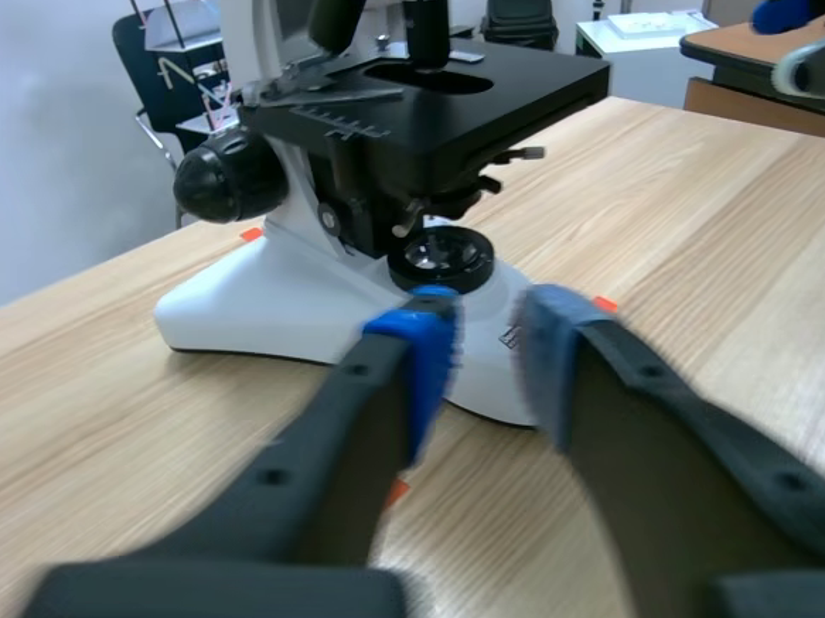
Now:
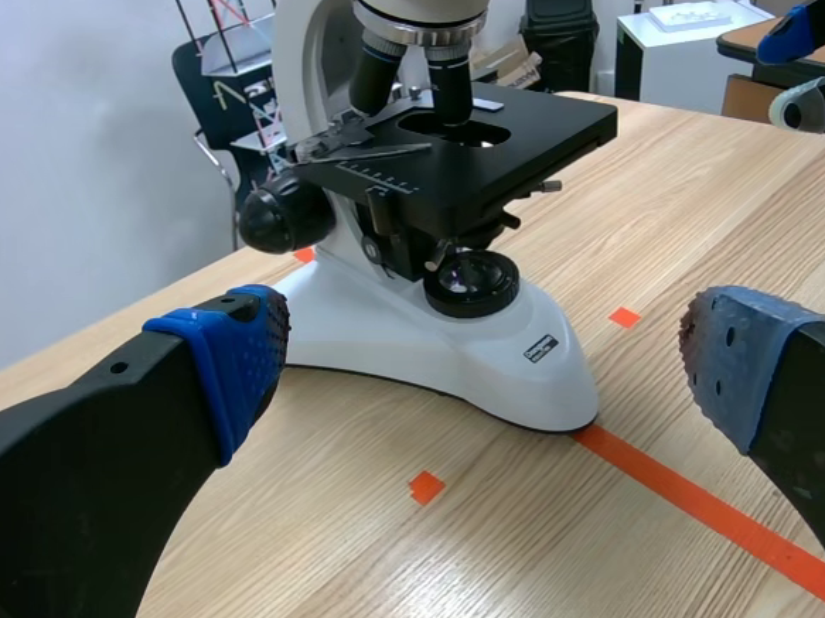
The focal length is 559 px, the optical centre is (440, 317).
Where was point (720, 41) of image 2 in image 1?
[684, 42]
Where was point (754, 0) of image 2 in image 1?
[707, 14]
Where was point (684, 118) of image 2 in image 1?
[651, 112]
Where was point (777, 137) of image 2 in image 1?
[744, 133]
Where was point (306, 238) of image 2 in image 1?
[253, 206]
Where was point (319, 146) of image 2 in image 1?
[270, 87]
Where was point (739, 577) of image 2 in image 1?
hidden
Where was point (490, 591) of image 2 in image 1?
[462, 610]
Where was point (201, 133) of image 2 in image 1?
[144, 113]
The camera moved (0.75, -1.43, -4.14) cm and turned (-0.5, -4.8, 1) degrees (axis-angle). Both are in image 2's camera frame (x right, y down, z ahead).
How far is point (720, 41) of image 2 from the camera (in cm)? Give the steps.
In image 1: (684, 42)
Lens distortion: small
Corrected for the turn = (684, 42) rotated by (0.5, 4.8, -1) degrees = (738, 20)
Parallax in y = 20 - 41 = -21 px
Pixels from centre = 20 - 317 = -297 px
Depth = (focal length × move down - pixels from centre × move ahead) / parallax = (559 × (-1.43) - (-297) × (-4.14)) / (-21) = (-799.37 - 1229.58) / (-21) = -2028.95 / (-21) = 96.6 cm
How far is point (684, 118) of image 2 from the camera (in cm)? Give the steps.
In image 1: (651, 112)
Lens distortion: small
Corrected for the turn = (651, 112) rotated by (0.5, 4.8, -1) degrees = (703, 95)
Parallax in y = 95 - 118 = -23 px
Pixels from centre = 95 - 317 = -222 px
Depth = (focal length × move down - pixels from centre × move ahead) / parallax = (559 × (-1.43) - (-222) × (-4.14)) / (-23) = (-799.37 - 919.08) / (-23) = -1718.45 / (-23) = 74.7 cm
